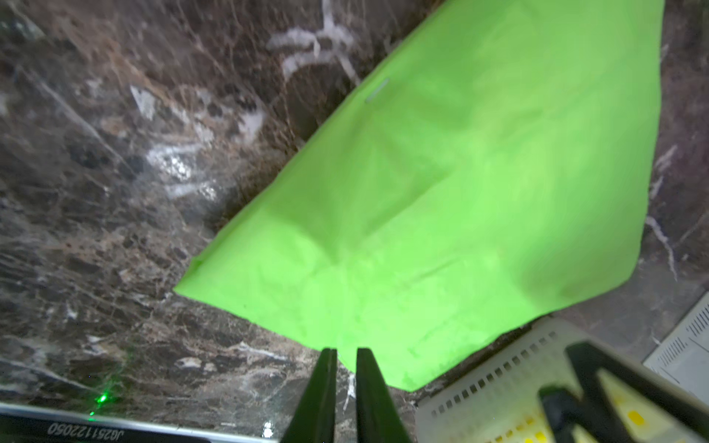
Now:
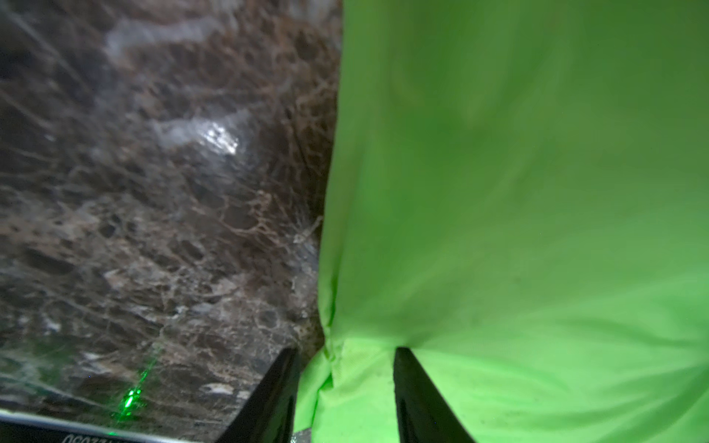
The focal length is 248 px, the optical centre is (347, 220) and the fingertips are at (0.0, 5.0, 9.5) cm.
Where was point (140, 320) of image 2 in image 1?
[138, 305]
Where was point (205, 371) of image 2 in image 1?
[180, 346]
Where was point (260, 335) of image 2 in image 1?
[222, 312]
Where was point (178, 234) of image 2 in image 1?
[172, 244]
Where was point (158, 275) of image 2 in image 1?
[156, 271]
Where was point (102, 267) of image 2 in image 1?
[119, 267]
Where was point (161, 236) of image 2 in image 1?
[161, 245]
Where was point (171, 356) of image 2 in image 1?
[156, 334]
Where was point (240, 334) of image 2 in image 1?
[208, 312]
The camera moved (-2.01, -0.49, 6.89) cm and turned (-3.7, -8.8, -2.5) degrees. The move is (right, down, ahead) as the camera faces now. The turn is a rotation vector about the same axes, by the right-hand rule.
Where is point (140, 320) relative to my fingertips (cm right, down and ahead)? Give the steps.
Match in image 1: (138, 305)
Lens distortion: small
Corrected for the turn = (138, 305) rotated by (3.7, 8.8, 2.5) degrees = (196, 272)
Parallax in x = 196 - 140 = 56 px
Pixels from centre = 196 - 347 = -151 px
Depth = (focal length · move right - pixels from centre · move ahead) / parallax = (248 · (-2.01) - (-151) · 6.89) / 56 = (-498.48 - (-1040.39)) / 56 = 541.91 / 56 = 9.7 cm
Right of the camera ≈ -8.1 cm
Down from the camera ≈ 3.7 cm
From the fingertips = (right, down, depth) - fingertips = (-8.1, 3.7, 9.7) - (0.0, 5.0, 9.5) = (-8.1, -1.3, 0.2) cm
Is that point where the fingertips would close? no
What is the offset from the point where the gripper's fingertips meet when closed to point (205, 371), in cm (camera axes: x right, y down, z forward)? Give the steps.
Match in image 1: (180, 346)
Lens distortion: small
Corrected for the turn = (180, 346) rotated by (3.7, 8.8, 2.5) degrees = (230, 311)
Parallax in y = 311 - 371 = -60 px
Pixels from centre = 311 - 220 = 91 px
Depth = (focal length · move down - pixels from centre · move ahead) / parallax = (248 · (-0.49) - 91 · 6.89) / (-60) = (-121.52 - 626.99) / (-60) = -748.51 / (-60) = 12.5 cm
Right of the camera ≈ -7.1 cm
Down from the camera ≈ 7.1 cm
From the fingertips = (right, down, depth) - fingertips = (-7.1, 7.1, 12.5) - (0.0, 5.0, 9.5) = (-7.1, 2.1, 3.0) cm
Is that point where the fingertips would close? no
